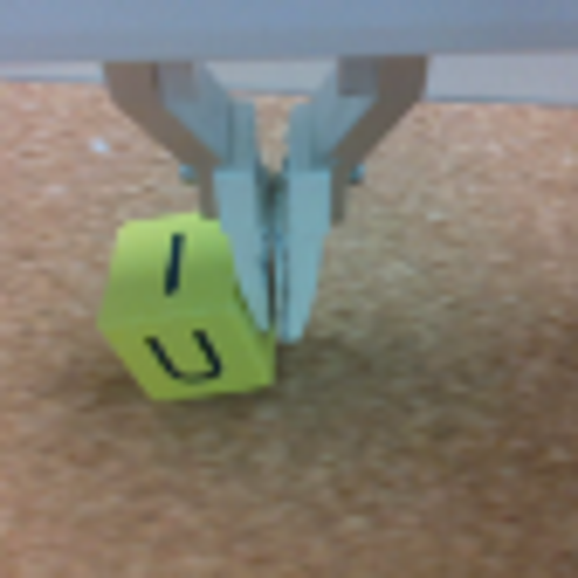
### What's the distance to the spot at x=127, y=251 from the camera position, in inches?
7.6 inches.

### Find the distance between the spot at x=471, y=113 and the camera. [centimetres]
27.2 centimetres.

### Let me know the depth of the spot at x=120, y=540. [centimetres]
17.6 centimetres.

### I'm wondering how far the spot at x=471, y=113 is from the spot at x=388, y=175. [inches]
1.8 inches.

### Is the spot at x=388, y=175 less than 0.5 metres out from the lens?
Yes.

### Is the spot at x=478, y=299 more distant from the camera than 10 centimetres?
Yes.

